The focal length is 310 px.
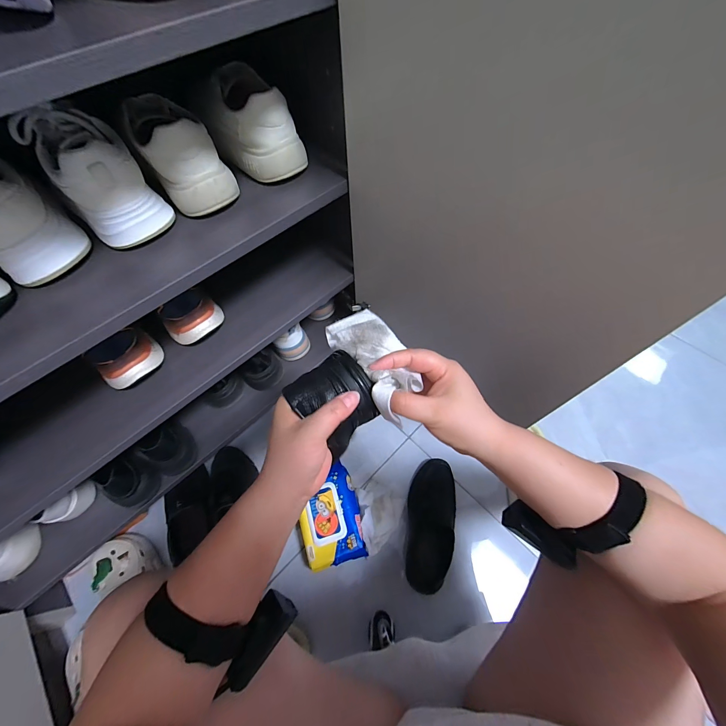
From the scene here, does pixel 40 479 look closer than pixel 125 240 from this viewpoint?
No

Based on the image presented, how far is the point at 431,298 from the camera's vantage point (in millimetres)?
626

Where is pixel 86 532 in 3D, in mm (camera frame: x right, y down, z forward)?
(-532, 325, 601)

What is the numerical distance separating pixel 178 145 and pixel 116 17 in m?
0.104

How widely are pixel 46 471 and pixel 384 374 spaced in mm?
544

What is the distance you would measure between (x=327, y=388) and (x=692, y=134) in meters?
0.399

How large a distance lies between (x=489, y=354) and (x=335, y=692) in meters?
0.537

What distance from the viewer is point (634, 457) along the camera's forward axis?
80.7 centimetres

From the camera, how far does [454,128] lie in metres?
0.449

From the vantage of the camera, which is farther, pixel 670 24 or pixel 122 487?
pixel 122 487

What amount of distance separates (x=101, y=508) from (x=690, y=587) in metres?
0.856

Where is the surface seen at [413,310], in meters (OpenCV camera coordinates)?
(0.106, -0.110, 0.649)

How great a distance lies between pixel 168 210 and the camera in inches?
15.79

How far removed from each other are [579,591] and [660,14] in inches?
22.53

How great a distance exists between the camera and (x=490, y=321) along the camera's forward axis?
1.877ft

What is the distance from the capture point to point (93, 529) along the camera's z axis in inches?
23.93

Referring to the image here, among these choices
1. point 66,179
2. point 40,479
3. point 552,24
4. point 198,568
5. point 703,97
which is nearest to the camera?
point 198,568

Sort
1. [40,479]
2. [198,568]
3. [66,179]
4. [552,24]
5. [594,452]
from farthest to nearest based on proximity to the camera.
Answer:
[594,452]
[40,479]
[552,24]
[66,179]
[198,568]

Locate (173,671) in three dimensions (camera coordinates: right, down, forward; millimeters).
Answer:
(-135, 221, 224)

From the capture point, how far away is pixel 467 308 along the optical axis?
0.598 m

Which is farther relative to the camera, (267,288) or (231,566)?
(267,288)

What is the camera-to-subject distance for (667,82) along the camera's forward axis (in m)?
0.302

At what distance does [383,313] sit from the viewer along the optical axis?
66.5 centimetres
